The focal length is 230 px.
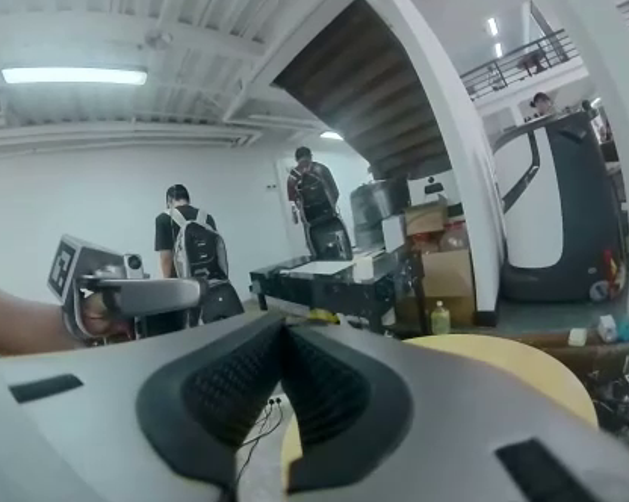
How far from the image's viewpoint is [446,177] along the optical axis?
1.760 m

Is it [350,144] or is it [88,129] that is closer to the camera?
[88,129]

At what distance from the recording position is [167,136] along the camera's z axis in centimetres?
227.1

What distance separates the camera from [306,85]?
209.4 centimetres

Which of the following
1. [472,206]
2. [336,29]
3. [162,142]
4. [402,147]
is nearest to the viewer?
[472,206]

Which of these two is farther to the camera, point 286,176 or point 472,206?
point 286,176

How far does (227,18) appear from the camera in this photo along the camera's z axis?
116.2 centimetres

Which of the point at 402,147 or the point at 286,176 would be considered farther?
the point at 286,176

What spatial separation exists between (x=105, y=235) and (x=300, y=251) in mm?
2835

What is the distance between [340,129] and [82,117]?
10.648 feet

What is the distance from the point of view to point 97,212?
6.244 feet

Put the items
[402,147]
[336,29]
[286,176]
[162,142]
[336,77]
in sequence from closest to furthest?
1. [336,29]
2. [336,77]
3. [162,142]
4. [402,147]
5. [286,176]

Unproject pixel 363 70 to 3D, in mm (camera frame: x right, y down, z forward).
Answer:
(557, -1722, 1831)

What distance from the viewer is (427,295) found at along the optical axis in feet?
4.493

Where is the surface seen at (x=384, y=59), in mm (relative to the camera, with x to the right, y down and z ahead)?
(740, -1719, 1682)

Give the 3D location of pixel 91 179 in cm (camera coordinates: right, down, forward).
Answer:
(-257.3, -72.0, 182.3)

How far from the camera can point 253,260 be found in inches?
129.78

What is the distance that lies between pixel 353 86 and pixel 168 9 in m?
1.874

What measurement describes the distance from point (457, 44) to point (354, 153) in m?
3.680

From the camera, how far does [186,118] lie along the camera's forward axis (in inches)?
95.87

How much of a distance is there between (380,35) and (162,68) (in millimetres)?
2082

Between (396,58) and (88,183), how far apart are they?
359.2 centimetres

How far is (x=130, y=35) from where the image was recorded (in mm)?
854
